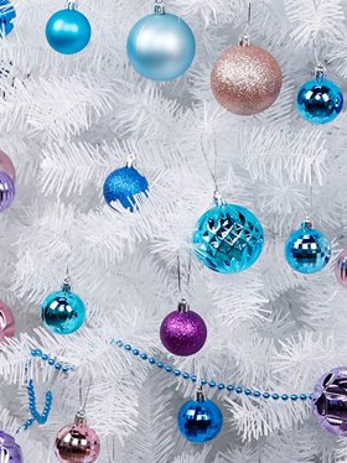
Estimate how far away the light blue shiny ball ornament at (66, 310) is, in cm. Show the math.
Edges: (45, 326), (80, 297)
Actual span: about 4.2 cm
Apparent span = sqrt((80 - 45)^2 + (326 - 297)^2) = 45 px
Focal length: about 2950 px
Depth = focal length * actual span / apparent span = 2950 * 4.2 / 45 = 275.3 cm
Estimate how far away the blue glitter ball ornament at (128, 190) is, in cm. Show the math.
Edges: (130, 164), (130, 210)
Actual span: about 4.3 cm
Apparent span = 210 - 164 = 46 px
Depth = focal length * actual span / apparent span = 2950 * 4.3 / 46 = 275.8 cm
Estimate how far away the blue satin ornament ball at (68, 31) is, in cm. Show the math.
Edges: (70, 6), (70, 55)
Actual span: about 4.5 cm
Apparent span = 55 - 6 = 49 px
Depth = focal length * actual span / apparent span = 2950 * 4.5 / 49 = 270.9 cm
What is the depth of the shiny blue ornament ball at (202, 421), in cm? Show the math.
Edges: (183, 404), (216, 437)
Actual span: about 4.3 cm
Apparent span = sqrt((216 - 183)^2 + (437 - 404)^2) = 47 px
Depth = focal length * actual span / apparent span = 2950 * 4.3 / 47 = 269.9 cm
